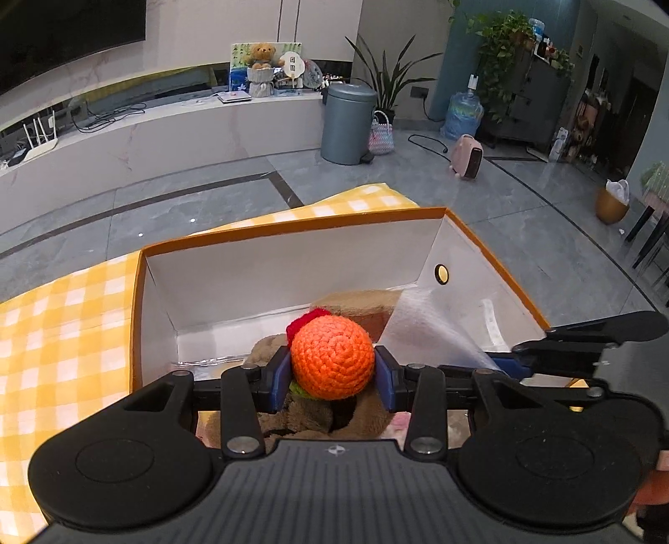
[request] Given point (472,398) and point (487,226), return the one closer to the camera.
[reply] Point (472,398)
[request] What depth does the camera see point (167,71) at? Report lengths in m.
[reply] 1.15 m
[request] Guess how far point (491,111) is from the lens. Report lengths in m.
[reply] 2.01 m
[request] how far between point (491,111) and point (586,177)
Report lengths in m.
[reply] 1.59 m
